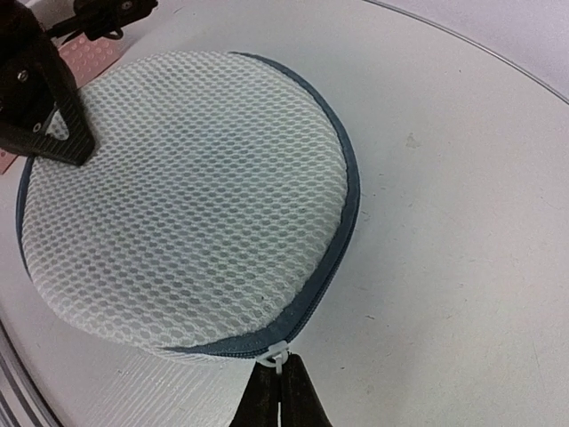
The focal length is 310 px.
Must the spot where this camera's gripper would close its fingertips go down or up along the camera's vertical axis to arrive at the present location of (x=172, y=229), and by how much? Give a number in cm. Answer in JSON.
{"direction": "up", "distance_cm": 4.5}

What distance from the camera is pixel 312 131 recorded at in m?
0.131

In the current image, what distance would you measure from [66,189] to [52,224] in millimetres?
19

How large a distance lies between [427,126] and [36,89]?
1.122ft

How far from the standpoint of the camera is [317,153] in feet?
0.414

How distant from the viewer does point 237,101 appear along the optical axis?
0.142m

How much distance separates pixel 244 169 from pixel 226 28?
390mm

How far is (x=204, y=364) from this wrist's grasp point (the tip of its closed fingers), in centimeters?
14.4

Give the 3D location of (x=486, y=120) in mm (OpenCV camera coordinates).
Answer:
(248, -112, 294)

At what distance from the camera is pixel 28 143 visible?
118mm

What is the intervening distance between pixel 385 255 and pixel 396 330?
0.201ft

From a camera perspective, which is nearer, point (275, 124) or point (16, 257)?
point (275, 124)

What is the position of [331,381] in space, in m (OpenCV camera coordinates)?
(0.038, 0.121, 0.198)

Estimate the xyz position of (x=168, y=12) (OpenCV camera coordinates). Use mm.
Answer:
(-207, -378, 463)

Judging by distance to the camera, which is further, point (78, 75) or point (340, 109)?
point (78, 75)

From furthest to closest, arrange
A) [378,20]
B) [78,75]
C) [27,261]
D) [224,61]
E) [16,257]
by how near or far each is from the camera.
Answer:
[378,20]
[78,75]
[16,257]
[224,61]
[27,261]

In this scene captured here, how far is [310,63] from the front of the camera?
1.143 feet

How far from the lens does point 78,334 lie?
22.3cm

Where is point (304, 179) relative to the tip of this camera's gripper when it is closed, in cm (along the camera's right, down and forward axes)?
(1.0, -6.5, 2.8)

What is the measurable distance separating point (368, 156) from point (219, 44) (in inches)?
10.74

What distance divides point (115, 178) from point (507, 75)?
0.500 metres

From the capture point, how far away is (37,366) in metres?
0.207

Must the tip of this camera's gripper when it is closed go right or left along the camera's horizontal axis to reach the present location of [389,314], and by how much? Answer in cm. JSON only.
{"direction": "right", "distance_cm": 8.5}

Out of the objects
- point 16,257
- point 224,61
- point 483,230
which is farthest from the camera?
point 16,257

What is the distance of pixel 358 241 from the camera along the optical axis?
24.4 cm

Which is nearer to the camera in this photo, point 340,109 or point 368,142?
point 368,142

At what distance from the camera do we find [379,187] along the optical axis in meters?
0.265
